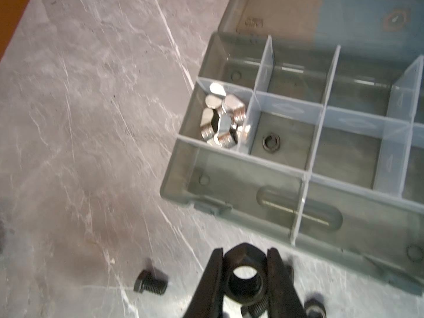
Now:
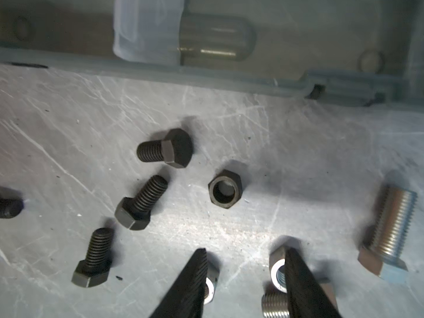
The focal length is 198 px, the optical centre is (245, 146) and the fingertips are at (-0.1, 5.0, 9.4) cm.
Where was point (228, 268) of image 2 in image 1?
out of view
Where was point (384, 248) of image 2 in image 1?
out of view
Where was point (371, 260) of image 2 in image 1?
out of view
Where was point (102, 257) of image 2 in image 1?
out of view
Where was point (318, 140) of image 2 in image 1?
[380, 294]
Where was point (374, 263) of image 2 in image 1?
out of view
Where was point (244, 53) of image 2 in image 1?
[335, 227]
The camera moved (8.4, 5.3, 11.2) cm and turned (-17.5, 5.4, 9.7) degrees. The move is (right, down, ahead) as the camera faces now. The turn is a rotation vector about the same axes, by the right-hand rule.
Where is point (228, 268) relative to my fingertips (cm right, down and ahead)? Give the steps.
Same point in image 1: out of view, so can't triangulate
Depth by eye ≈ 14.7 cm
Right of the camera ≈ -1.3 cm
Down from the camera ≈ 8.5 cm
From the fingertips = (right, down, depth) - fingertips = (-1.3, 8.5, 14.7) - (-0.1, 5.0, 9.4) = (-1.2, 3.5, 5.3) cm
Would the fingertips close on that exact spot? no
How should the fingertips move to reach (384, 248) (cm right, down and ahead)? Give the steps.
Same point in image 1: out of view, so can't triangulate
Depth by eye ≈ 11.7 cm
Right of the camera ≈ 8.3 cm
Down from the camera ≈ 5.7 cm
From the fingertips = (right, down, depth) - fingertips = (8.3, 5.7, 11.7) - (-0.1, 5.0, 9.4) = (8.4, 0.7, 2.3) cm
Would the fingertips close on that exact spot? no
